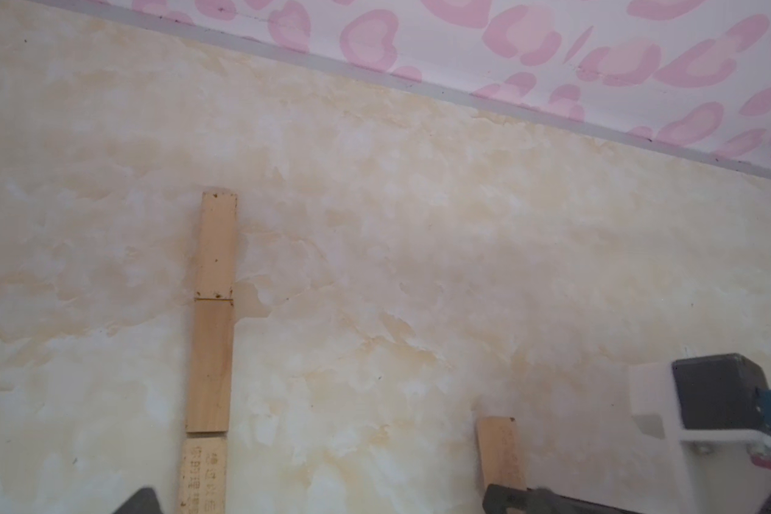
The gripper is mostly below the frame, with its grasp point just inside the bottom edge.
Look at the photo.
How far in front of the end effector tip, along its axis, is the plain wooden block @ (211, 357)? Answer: 0.141m
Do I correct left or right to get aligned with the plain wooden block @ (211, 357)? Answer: left
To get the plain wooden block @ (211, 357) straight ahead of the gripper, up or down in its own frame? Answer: down
